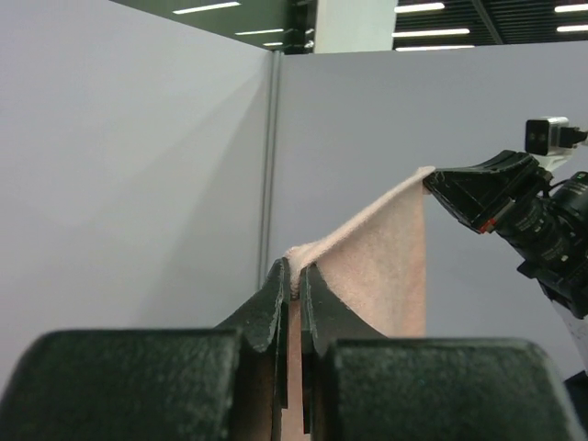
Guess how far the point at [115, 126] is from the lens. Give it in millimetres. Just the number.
713

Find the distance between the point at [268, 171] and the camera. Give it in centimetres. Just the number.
112.4

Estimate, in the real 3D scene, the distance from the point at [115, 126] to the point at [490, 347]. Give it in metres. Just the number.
0.807

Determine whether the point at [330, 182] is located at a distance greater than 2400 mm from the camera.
no

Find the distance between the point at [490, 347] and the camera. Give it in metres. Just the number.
0.033

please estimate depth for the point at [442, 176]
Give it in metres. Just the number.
0.402

